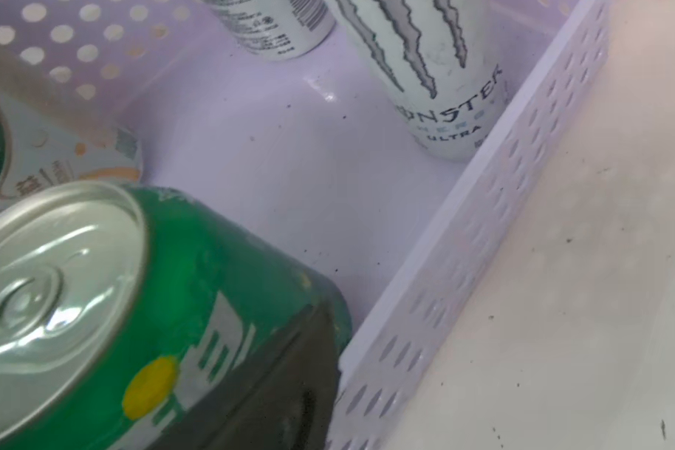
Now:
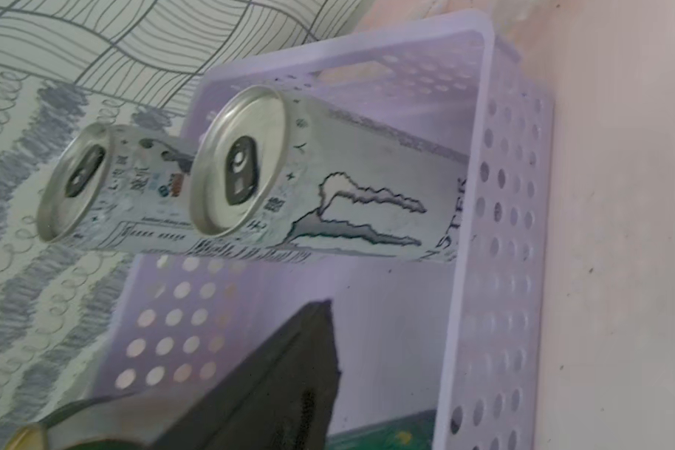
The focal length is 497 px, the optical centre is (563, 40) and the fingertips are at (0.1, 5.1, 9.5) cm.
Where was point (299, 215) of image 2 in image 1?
out of view
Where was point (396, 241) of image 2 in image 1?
[422, 74]
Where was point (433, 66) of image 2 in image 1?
out of view
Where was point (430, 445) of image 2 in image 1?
[357, 303]
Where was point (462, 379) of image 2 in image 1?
[434, 254]
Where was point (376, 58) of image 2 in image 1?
out of view
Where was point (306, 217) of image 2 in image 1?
out of view
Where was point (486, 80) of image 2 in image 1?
out of view
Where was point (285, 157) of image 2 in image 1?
out of view
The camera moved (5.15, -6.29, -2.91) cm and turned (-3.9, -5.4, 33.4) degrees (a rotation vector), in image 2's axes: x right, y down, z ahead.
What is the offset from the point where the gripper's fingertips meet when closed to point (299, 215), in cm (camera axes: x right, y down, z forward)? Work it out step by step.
Same point in image 1: out of view, so can't triangulate
Depth ≈ 18.4 cm
Right of the camera ≈ -9.8 cm
Down from the camera ≈ 6.1 cm
Offset = (right, down, depth) - fingertips = (-9.8, 6.1, 18.4) - (0.1, 5.1, 9.5) = (-9.9, 1.0, 8.9) cm
If I closed now, would that point be between the fingertips? no
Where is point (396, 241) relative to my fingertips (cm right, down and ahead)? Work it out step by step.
Same point in image 1: (422, 74)
Lens distortion: small, but non-square pixels can throw off triangulation
Depth ≈ 22.8 cm
Right of the camera ≈ -7.7 cm
Down from the camera ≈ 8.6 cm
Offset = (right, down, depth) - fingertips = (-7.7, 8.6, 22.8) - (0.1, 5.1, 9.5) = (-7.8, 3.5, 13.3) cm
If I closed now, would that point be between the fingertips? no
